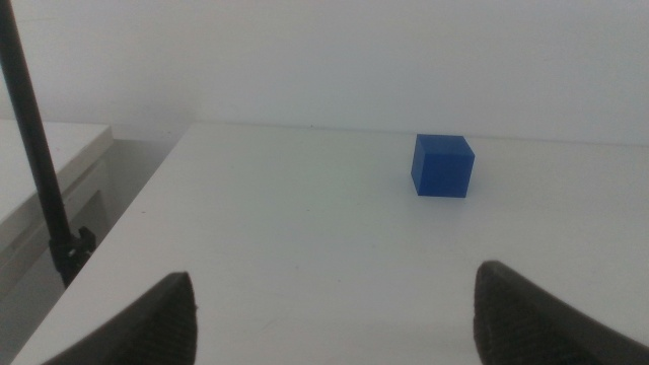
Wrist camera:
Quick one: depth of the surface at 417,320, in cm?
Answer: 33.6 cm
Tell me which of the blue cube at 443,164 and the surface at 258,78 is more distant from the lens.
Answer: the surface at 258,78
For this image, determine the depth of the surface at 479,229. [cm]
Answer: 44.1 cm
is the thin dark pole at 40,163 closer than 20 cm to the camera
Answer: no
